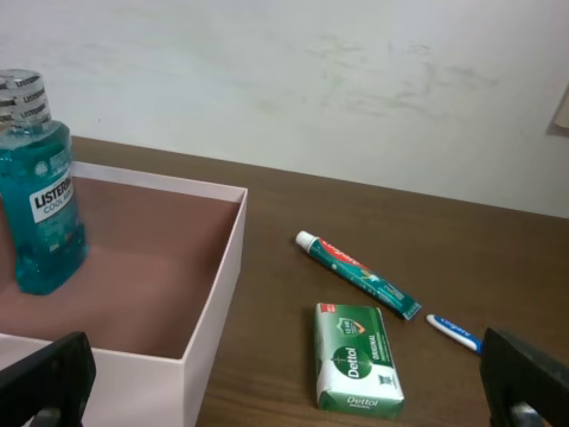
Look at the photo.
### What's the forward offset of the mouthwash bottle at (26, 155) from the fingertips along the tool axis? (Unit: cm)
Still 18.5 centimetres.

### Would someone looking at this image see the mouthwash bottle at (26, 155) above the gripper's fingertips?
Yes.

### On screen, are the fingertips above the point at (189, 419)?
Yes.

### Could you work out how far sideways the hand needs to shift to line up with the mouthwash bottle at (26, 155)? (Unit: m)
I'd say 0.176 metres left.

